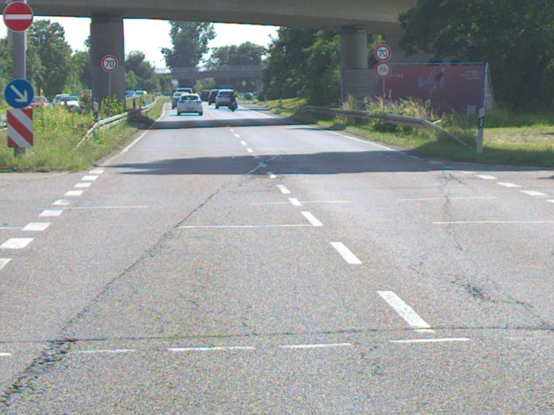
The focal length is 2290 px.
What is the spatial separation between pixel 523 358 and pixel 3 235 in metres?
12.1

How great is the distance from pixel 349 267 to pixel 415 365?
7046 mm

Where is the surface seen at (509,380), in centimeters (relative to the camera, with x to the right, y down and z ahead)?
(124, 91, 1223)

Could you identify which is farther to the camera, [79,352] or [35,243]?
[35,243]

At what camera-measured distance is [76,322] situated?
15.3 m

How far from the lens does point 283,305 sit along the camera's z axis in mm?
16437

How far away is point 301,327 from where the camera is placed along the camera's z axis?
14.9 meters

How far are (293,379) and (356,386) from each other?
15.7 inches

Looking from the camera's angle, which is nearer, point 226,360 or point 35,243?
point 226,360

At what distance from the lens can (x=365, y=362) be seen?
13124 mm

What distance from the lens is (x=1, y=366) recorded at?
502 inches

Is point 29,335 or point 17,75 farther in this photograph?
point 17,75

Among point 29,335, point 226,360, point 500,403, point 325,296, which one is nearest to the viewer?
point 500,403

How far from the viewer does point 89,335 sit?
14.4 metres

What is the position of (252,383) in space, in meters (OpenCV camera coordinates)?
(-0.13, 0.92, 12.07)

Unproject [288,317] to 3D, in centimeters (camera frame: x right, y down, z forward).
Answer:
(8, 74, 1552)

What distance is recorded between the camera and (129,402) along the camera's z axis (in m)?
11.2

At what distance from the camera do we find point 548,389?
1191 cm

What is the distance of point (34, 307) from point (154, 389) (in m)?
4.68

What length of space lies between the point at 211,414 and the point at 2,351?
9.06 feet

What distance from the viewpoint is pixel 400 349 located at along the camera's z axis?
1366cm

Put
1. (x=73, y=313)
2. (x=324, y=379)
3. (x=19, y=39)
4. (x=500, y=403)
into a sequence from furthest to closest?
(x=19, y=39)
(x=73, y=313)
(x=324, y=379)
(x=500, y=403)

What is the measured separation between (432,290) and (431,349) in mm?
4054
